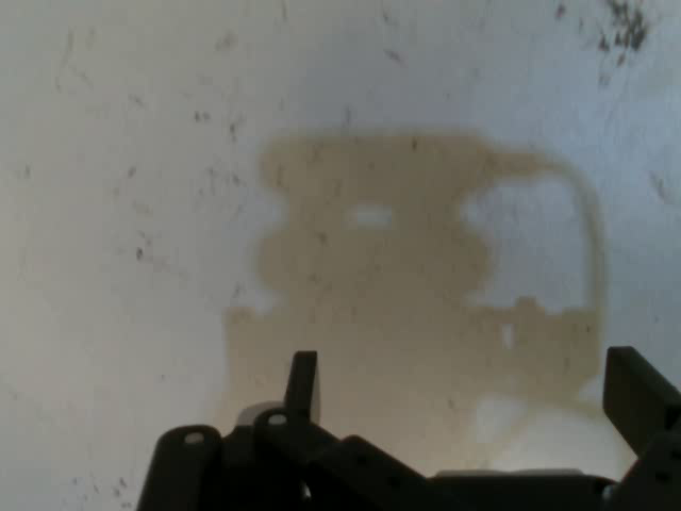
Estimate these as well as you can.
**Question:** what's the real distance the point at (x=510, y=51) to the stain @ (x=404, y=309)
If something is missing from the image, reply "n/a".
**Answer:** The 3D distance between the point at (x=510, y=51) and the stain @ (x=404, y=309) comes to 104 millimeters.

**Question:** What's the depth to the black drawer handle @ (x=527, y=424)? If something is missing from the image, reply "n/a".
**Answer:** n/a

